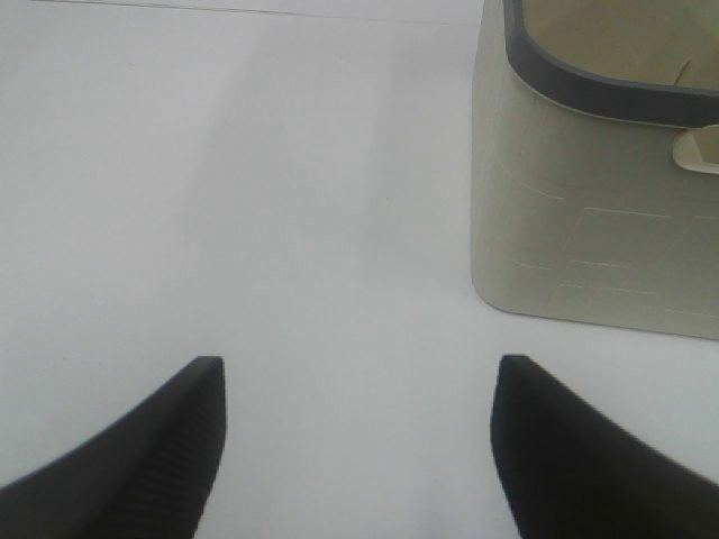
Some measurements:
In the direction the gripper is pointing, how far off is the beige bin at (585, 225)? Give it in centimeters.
21.8cm.

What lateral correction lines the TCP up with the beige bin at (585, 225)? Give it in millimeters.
140mm right.

